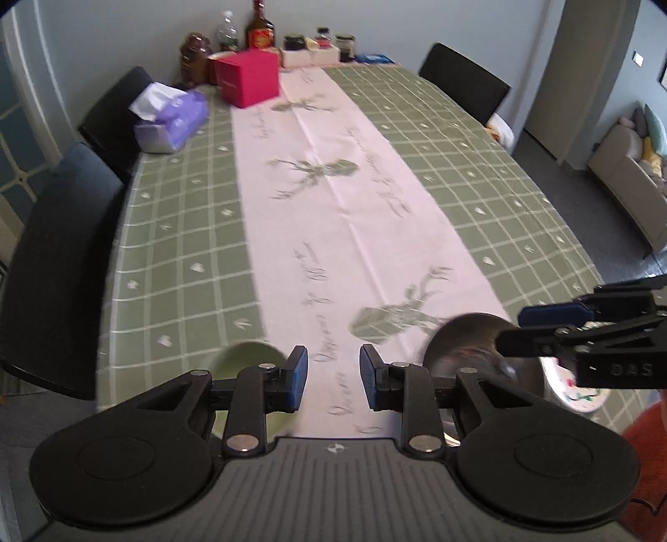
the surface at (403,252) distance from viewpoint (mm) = 415
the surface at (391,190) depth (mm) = 486
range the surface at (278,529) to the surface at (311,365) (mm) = 290
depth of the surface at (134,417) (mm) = 61
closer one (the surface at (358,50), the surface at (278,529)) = surface at (278,529)
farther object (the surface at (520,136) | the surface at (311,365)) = surface at (520,136)
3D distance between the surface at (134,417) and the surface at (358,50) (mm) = 1221
